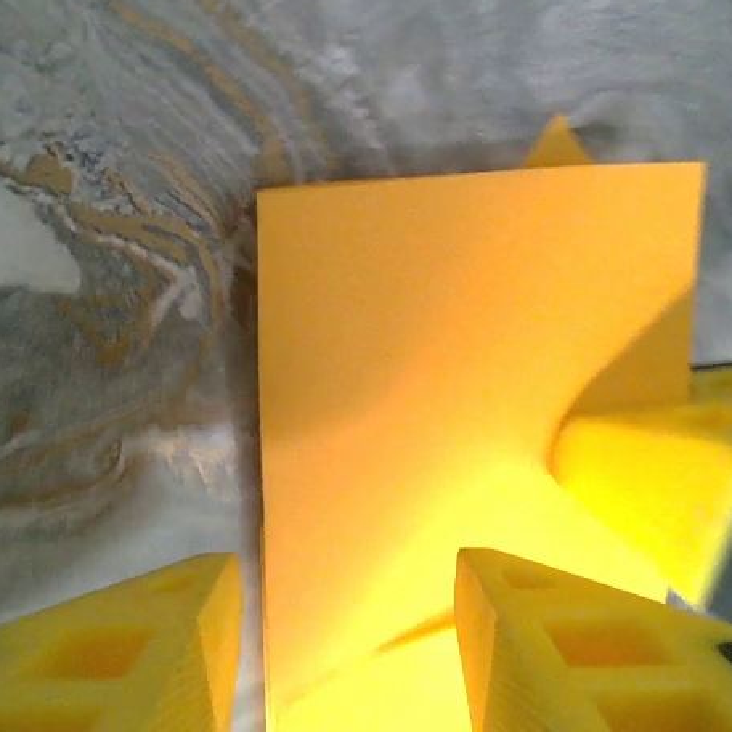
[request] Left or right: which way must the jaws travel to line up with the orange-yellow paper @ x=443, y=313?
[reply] right
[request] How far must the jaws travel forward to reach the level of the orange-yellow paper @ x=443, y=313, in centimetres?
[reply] about 3.7 cm
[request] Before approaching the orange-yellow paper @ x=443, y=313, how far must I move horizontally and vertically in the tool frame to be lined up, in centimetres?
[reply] right by 1.8 cm; up by 2.8 cm
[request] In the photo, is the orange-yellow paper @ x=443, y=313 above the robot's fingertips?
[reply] yes
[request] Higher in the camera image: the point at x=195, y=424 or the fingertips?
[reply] the point at x=195, y=424
